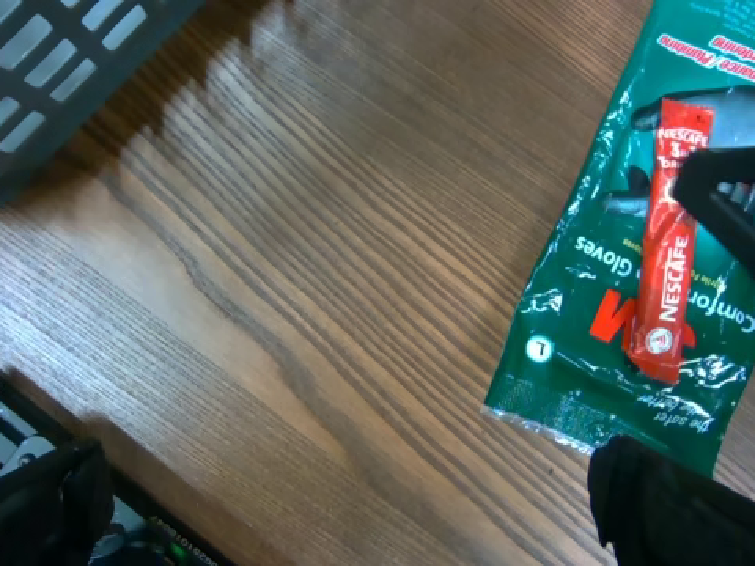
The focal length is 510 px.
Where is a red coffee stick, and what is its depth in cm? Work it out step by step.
Position in the image: (656, 337)
Opposite edges: (651, 377), (690, 103)
Apparent size = sqrt((690 - 651)^2 + (377 - 103)^2) = 277 px
True size ≈ 15.8 cm
Depth = focal length * true size / apparent size = 510 * 15.8 / 277 = 29.1 cm
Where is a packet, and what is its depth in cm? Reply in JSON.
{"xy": [746, 60], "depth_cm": 29.3}
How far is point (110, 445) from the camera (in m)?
0.297
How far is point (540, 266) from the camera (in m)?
0.295
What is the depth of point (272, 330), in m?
0.300
